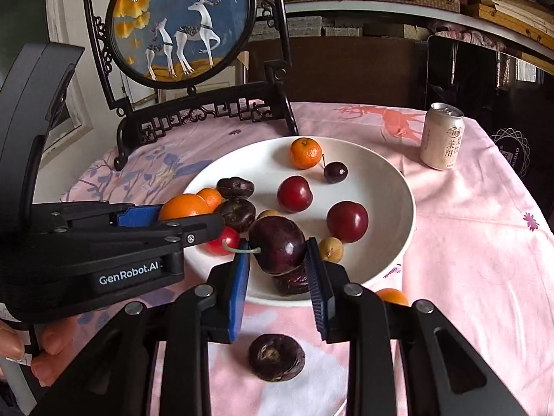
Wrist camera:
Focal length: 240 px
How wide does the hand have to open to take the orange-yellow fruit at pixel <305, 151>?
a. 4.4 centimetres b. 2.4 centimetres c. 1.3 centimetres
a.
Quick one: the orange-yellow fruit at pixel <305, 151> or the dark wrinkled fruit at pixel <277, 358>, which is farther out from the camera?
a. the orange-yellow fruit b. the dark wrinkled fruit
a.
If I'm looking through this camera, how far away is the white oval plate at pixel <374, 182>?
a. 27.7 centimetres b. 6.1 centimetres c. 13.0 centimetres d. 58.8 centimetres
a.
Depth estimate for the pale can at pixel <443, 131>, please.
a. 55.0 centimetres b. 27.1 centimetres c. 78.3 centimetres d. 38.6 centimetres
b.
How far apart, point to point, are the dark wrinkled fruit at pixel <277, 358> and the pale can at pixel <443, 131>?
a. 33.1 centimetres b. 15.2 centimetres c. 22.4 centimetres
a.
